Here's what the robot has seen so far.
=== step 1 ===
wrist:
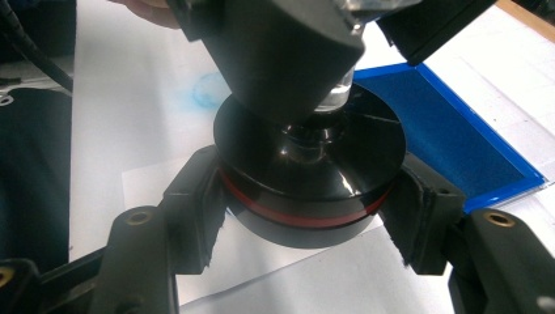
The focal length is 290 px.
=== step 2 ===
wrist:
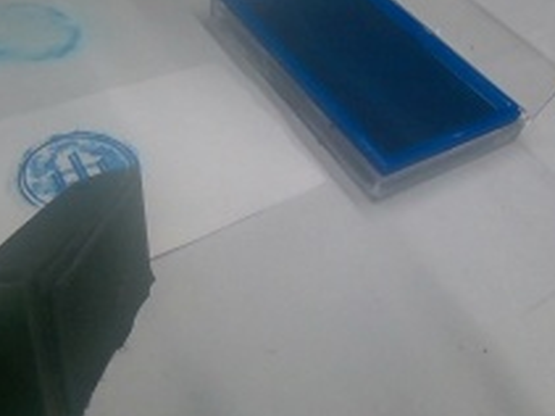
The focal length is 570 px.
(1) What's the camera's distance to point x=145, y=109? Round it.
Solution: 9 inches, roughly.
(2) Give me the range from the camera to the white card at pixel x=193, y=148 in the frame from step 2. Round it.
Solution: It's roughly 9 inches from the lens.
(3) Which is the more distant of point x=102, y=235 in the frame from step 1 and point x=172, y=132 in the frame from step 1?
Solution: It's point x=172, y=132 in the frame from step 1.
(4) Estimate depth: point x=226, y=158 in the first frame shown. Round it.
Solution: I'd say 3 inches.
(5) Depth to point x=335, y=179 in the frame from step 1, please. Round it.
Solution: The depth is 3 inches.
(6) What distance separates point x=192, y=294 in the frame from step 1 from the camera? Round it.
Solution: Around 5 inches.
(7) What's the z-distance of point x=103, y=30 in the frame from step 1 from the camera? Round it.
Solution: 10 inches from the camera.
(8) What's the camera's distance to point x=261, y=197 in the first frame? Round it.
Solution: Roughly 3 inches from the viewpoint.
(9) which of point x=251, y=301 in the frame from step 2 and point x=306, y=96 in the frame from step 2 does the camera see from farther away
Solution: Point x=306, y=96 in the frame from step 2 is the more distant one.
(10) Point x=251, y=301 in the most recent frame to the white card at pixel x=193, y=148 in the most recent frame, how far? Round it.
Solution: 3 inches or so.
